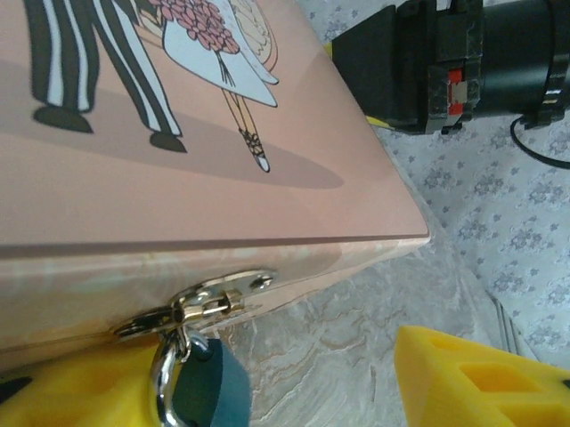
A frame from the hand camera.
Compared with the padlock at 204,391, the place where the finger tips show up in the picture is higher.
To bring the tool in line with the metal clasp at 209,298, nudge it left.
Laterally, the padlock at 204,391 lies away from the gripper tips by 1.8 centimetres to the left.
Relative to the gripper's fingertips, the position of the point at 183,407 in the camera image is lower.
